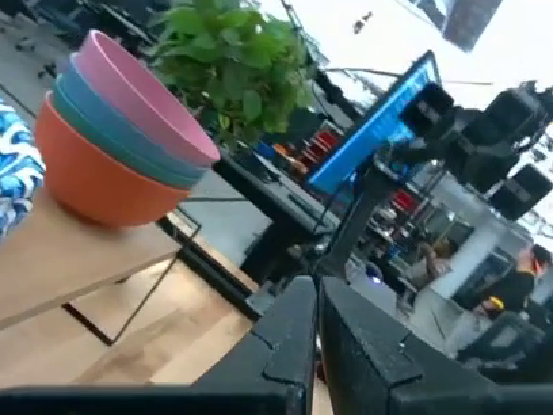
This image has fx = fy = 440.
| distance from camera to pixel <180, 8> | 47.6 cm |
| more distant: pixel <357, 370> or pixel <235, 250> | pixel <235, 250> |
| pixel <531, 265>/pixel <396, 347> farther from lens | pixel <531, 265> |
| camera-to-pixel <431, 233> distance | 492.7 cm |
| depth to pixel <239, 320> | 77.1 cm |
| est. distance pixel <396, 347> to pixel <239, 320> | 73.1 cm |
